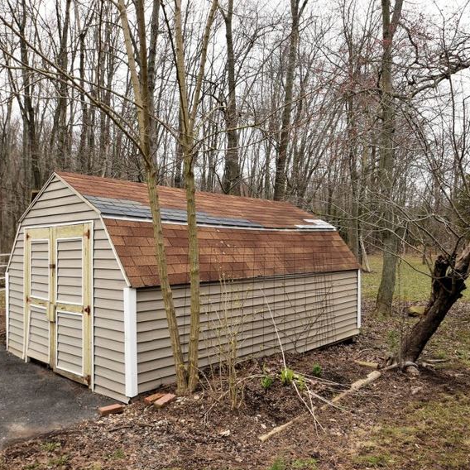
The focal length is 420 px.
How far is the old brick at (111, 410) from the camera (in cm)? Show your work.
Edges: (98, 411), (124, 407)
True size ≈ 25.4 cm
Apparent size = √((124 − 98)² + (411 − 407)²) = 26 px
Depth = focal length × true size ÷ apparent size = 420 × 25.4 ÷ 26 = 410.3 cm
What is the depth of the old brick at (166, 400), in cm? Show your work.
Edges: (154, 406), (174, 394)
True size ≈ 23.0 cm
Apparent size = √((174 − 154)² + (406 − 394)²) = 23 px
Depth = focal length × true size ÷ apparent size = 420 × 23.0 ÷ 23 = 420.0 cm
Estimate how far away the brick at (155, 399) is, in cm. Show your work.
Edges: (143, 399), (169, 399)
True size ≈ 25.8 cm
Apparent size = 169 − 143 = 26 px
Depth = focal length × true size ÷ apparent size = 420 × 25.8 ÷ 26 = 416.8 cm
